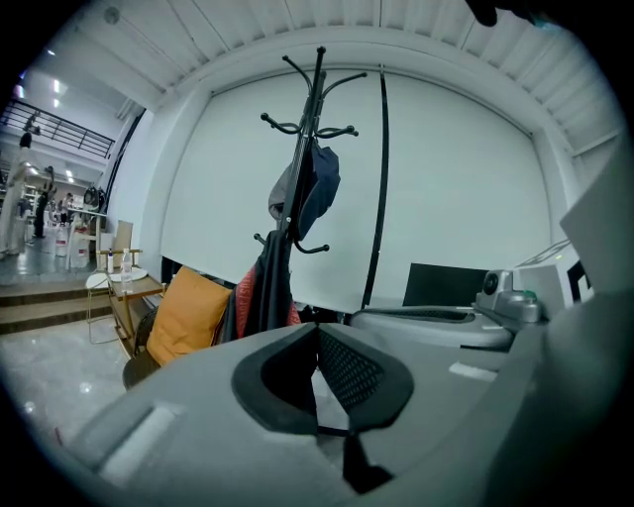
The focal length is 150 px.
what depth is the dark blue cap seen at (312, 187) at
Answer:
The range from the camera to the dark blue cap seen at (312, 187) is 34.4 cm.
Need depth of the pole seen at (298, 170) from the camera.
Answer:
Measured from the camera, the pole seen at (298, 170) is 35.4 cm away.
For my depth test, please say which of the surface at (205, 178) and the surface at (369, 250) is the farther object.
Answer:
Between the surface at (205, 178) and the surface at (369, 250), the more distant from the lens is the surface at (205, 178).
